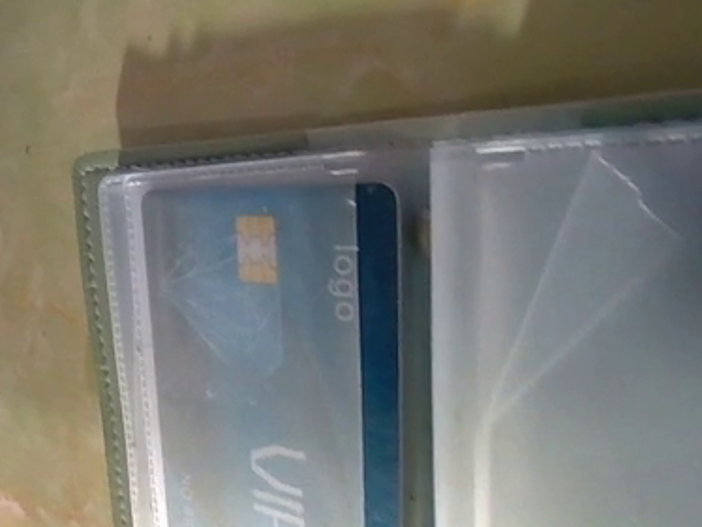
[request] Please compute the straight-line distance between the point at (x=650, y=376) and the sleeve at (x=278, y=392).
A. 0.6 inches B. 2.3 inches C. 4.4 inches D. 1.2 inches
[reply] B. 2.3 inches
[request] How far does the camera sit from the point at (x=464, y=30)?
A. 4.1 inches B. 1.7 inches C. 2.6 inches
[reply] A. 4.1 inches
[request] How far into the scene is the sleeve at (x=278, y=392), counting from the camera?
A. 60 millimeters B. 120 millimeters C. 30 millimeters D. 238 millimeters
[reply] B. 120 millimeters
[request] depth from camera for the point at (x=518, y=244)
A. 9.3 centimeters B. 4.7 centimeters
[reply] A. 9.3 centimeters
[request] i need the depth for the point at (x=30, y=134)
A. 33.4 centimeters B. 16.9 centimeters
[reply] B. 16.9 centimeters
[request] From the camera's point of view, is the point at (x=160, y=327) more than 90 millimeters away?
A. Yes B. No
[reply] A. Yes
